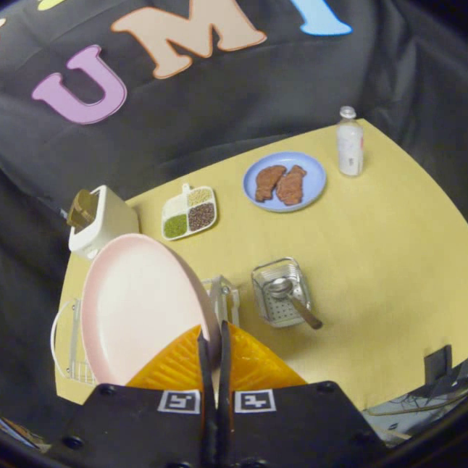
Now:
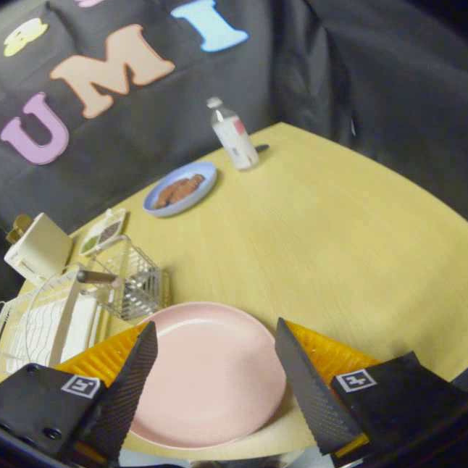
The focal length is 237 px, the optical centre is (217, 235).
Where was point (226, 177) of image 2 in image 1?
[330, 178]
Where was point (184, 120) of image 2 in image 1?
[267, 95]
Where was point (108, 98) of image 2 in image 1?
[186, 59]
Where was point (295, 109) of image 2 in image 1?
[374, 106]
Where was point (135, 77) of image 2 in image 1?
[220, 42]
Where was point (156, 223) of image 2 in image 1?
[263, 218]
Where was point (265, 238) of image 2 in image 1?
[380, 257]
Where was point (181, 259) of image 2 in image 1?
[309, 264]
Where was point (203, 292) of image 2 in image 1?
[337, 297]
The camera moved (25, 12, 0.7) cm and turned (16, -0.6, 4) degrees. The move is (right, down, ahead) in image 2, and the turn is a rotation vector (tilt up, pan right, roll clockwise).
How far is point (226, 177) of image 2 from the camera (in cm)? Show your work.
Same point in image 1: (330, 178)
Lens distortion: too large to triangulate
Estimated depth ~ 53.3 cm
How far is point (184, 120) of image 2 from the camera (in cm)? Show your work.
Same point in image 1: (267, 95)
Lens distortion: too large to triangulate
Estimated depth ~ 70.0 cm
